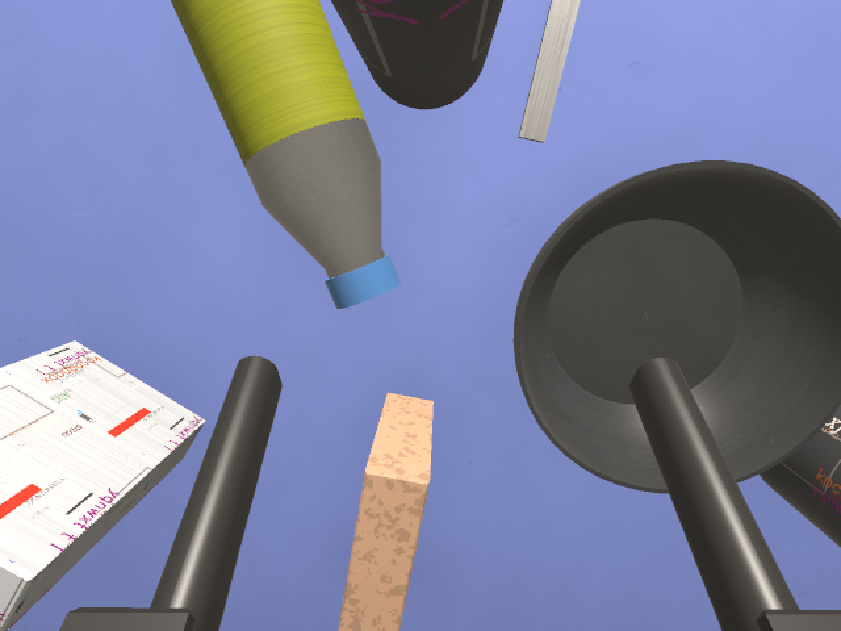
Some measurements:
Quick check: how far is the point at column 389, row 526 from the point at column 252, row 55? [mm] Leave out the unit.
173
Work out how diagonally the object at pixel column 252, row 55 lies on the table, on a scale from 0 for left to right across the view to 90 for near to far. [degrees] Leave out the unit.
69
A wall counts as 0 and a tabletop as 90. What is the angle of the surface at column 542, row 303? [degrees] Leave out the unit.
44
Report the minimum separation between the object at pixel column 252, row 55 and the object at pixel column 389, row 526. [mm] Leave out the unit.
53
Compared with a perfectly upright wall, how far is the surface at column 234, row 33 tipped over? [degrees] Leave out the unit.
84
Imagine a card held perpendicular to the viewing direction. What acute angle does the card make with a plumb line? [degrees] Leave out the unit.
77
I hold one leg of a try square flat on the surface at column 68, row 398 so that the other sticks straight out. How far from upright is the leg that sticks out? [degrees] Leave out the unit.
90
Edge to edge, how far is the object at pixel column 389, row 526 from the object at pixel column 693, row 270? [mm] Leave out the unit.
43
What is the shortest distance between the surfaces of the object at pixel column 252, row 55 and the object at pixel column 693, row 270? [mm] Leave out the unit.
50
